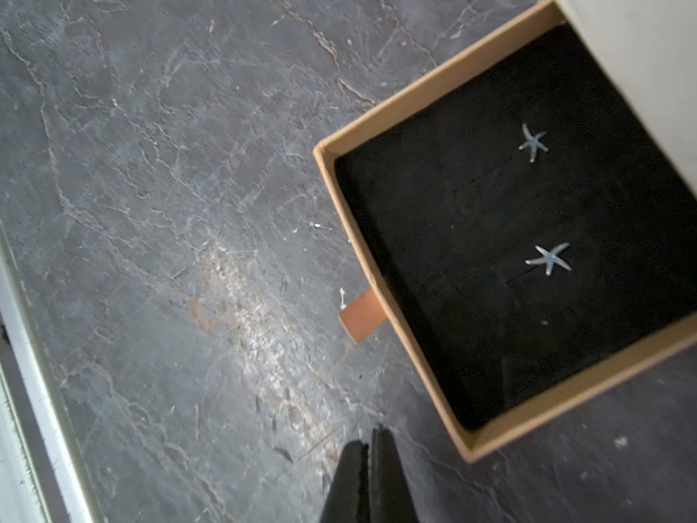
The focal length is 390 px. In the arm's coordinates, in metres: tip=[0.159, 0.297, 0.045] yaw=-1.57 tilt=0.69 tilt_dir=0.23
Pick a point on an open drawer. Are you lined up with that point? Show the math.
Open drawer: at (436, 80)
Spot straight below the gripper: (385, 439)
Error right in the picture ≈ 0.020 m
Error up in the picture ≈ 0.102 m
Picture right, in the arm's axes = (cos(yaw), sin(yaw)) = (cos(-1.57), sin(-1.57)) = (0.001, -1.000)
Picture up, in the arm's axes = (-sin(yaw), cos(yaw)) = (1.000, 0.001)
Move = error right · picture right + error up · picture up = 0.020 · (0.001, -1.000) + 0.102 · (1.000, 0.001) = (0.102, -0.020) m
Target = tip + move = (0.159, 0.297) + (0.102, -0.020) = (0.261, 0.277) m
Distance to move = √(0.102² + (-0.020)²) = 0.104 m
Lined up (within 0.02 m)? 0.104 ≥ 0.02, so no
